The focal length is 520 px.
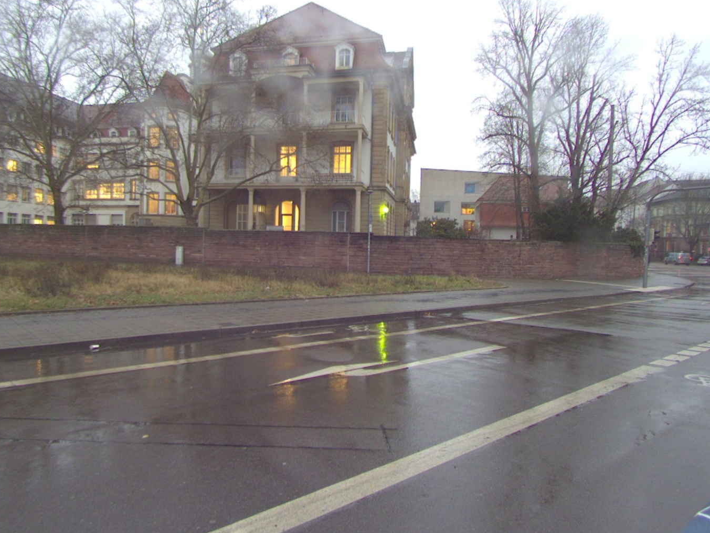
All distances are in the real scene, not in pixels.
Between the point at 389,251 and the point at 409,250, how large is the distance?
1.15m

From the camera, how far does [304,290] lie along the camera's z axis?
16.6 metres

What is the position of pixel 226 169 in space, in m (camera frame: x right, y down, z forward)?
(-11.39, -8.26, 45.16)

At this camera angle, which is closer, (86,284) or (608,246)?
(86,284)

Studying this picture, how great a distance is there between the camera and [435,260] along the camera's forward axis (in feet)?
103

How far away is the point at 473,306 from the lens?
52.3ft

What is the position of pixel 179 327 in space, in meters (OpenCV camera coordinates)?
(-3.19, 1.07, 9.23)

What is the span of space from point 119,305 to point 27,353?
385 centimetres

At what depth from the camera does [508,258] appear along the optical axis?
32.4 metres

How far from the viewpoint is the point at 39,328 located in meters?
8.33

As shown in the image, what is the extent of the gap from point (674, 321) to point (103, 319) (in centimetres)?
1336

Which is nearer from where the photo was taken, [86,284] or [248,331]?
[248,331]

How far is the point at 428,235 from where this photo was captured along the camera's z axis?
102 feet

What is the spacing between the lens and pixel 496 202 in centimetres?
5867

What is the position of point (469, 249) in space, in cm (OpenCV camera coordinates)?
(666, -98, 3170)

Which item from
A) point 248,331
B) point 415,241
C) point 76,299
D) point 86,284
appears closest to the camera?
point 248,331

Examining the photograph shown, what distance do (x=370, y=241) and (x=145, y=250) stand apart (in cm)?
1471

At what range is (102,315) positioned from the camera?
982 cm

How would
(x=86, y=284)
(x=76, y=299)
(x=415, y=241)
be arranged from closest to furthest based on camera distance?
(x=76, y=299), (x=86, y=284), (x=415, y=241)

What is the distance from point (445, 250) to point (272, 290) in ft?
58.5

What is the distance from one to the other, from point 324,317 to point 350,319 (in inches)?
33.0

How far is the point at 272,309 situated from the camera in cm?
1231

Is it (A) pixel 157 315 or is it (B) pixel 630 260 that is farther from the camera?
(B) pixel 630 260
